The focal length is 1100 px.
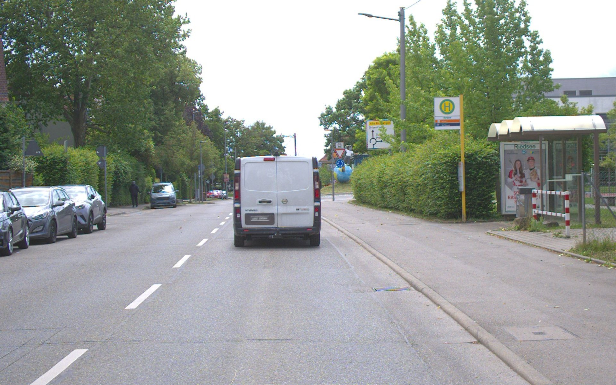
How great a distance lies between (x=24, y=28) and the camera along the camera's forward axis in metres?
78.3

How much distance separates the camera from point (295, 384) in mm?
8100

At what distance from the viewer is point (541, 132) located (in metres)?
26.1

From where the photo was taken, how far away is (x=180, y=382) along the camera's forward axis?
8198 mm

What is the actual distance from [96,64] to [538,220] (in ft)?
183

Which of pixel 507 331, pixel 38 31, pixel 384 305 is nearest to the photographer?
pixel 507 331

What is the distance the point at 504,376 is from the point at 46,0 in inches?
2939

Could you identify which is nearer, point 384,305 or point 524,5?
point 384,305

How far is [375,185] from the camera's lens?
54.9m

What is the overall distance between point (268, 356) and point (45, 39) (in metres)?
71.8

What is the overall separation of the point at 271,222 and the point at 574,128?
834cm

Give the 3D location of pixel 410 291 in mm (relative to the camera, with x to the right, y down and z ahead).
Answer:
(1414, 1377, 14812)

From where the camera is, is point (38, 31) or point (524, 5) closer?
point (524, 5)

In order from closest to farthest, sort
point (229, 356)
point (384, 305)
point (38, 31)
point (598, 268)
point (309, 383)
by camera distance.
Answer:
point (309, 383)
point (229, 356)
point (384, 305)
point (598, 268)
point (38, 31)

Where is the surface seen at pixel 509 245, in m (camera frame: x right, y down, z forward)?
(4.03, 1.11, 21.69)

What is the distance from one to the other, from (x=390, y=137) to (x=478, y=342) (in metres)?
47.1

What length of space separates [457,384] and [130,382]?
7.89 ft

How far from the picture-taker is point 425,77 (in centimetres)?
5225

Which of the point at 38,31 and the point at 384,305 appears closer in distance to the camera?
the point at 384,305

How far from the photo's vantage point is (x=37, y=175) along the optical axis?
44662 mm

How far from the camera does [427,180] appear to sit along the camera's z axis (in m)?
34.4

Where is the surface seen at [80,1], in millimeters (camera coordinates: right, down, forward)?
(-15832, -13051, 77199)

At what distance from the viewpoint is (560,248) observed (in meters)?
19.6
